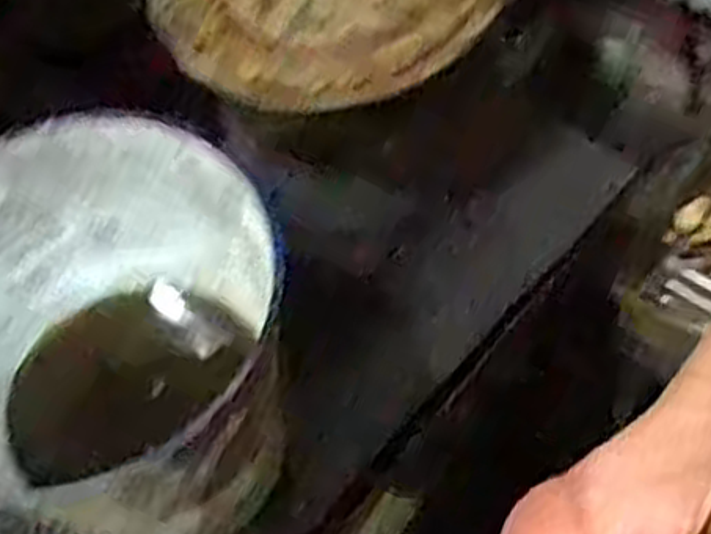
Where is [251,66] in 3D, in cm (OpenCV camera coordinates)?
(-7.0, -13.6, 78.5)

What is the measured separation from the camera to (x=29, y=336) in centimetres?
79.2

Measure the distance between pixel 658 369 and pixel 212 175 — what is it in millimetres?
572

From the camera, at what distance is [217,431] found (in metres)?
0.70

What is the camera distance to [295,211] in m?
0.92

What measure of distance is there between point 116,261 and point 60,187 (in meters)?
0.07

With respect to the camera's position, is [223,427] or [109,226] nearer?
[223,427]

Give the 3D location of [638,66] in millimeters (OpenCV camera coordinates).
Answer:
(446, -316, 1780)

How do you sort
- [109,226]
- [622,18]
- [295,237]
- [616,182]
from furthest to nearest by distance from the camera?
[622,18], [616,182], [295,237], [109,226]

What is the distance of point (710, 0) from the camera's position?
5.386ft

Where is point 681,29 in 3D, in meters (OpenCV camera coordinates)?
(0.494, -0.360, 1.706)

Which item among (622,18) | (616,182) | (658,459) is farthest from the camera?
(622,18)

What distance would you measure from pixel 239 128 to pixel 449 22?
0.20 metres

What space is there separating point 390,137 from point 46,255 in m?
0.29

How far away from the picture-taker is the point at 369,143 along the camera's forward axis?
918mm

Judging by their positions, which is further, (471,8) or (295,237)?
(295,237)

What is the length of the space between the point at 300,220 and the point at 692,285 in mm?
411

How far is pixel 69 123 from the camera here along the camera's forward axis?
0.71 m

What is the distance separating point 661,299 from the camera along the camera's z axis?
107.6 cm

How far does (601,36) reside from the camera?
1.77 meters

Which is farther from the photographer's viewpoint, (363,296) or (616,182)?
(616,182)

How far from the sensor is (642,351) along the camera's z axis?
42.95 inches
